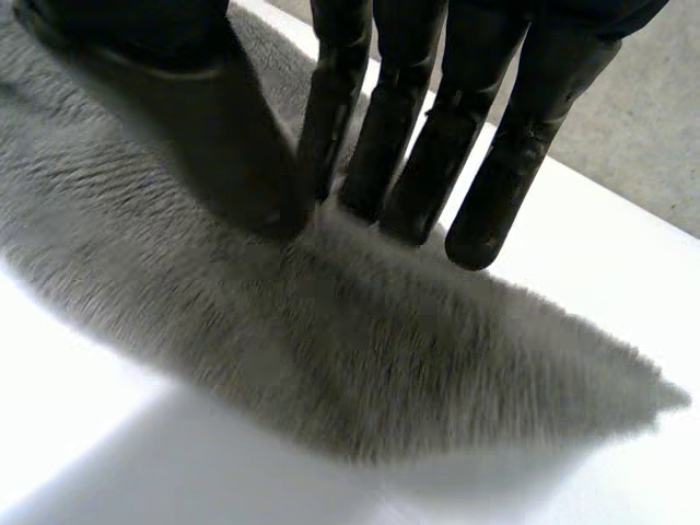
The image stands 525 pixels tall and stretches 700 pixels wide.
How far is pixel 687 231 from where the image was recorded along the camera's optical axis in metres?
0.517

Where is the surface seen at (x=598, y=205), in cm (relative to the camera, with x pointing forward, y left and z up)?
(48.5, -28.6, 6.1)

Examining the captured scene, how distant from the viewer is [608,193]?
530 millimetres

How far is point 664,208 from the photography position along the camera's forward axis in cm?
52.1

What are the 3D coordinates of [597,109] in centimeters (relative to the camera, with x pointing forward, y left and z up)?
(51.8, -30.5, 18.1)

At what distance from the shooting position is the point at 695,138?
1.584 feet

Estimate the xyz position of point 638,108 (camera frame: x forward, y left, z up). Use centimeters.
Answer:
(49.8, -34.1, 17.5)

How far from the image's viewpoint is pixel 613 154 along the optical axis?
52.7cm

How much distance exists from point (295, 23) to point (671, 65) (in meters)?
0.484

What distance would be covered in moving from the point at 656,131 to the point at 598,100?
0.243 feet

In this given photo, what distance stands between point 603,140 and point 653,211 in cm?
10.8

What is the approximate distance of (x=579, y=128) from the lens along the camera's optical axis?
53.5 cm

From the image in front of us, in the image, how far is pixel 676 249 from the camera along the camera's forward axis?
0.460m

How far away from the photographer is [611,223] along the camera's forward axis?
1.491 ft

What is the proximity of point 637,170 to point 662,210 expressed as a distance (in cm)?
5.9

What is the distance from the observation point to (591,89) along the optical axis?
514 millimetres
